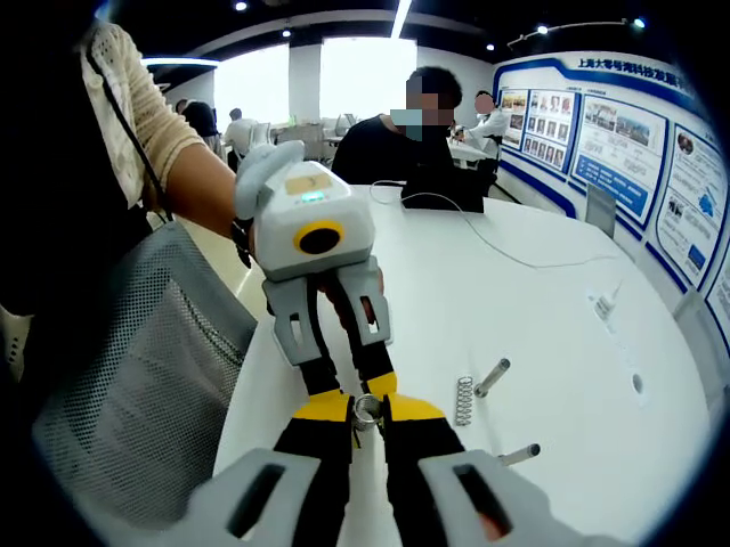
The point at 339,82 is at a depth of 125.1 inches.
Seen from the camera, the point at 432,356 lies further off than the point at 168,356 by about 3.5 inches.
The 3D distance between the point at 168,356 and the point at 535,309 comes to 18.9 inches.
